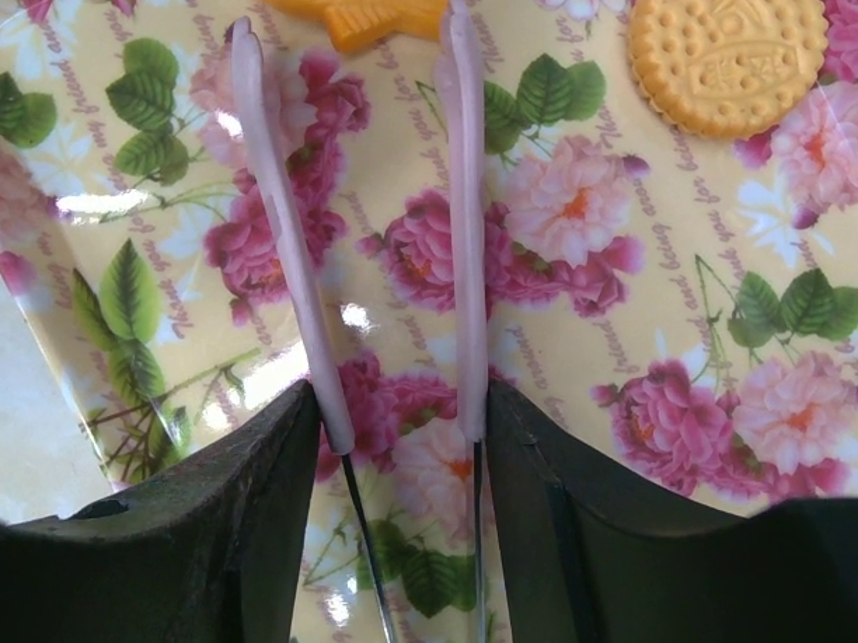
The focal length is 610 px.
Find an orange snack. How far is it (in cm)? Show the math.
Position in the image: (728, 41)
Edges: (630, 54), (823, 54)
Size in the image = 823 − 630 = 193 px
True size ≈ 4.6 cm
Distance = focal length × true size ÷ size in the image = 610 × 4.6 ÷ 193 = 14.5 cm
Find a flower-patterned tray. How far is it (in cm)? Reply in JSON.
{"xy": [753, 306], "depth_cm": 15.5}
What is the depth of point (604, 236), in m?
0.153
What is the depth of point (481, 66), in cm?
14.9
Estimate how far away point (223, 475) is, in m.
0.087
